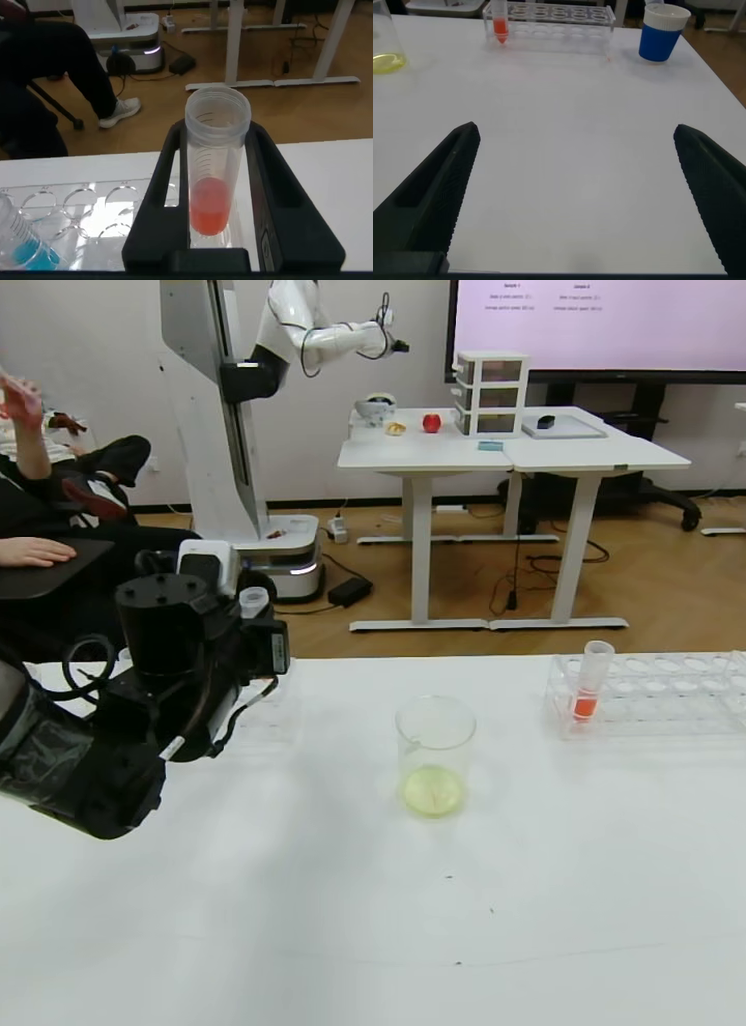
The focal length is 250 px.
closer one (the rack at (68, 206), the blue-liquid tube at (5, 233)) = the blue-liquid tube
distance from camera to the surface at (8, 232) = 0.17 m
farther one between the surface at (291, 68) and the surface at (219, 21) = the surface at (219, 21)
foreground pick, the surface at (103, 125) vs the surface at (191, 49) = the surface at (103, 125)
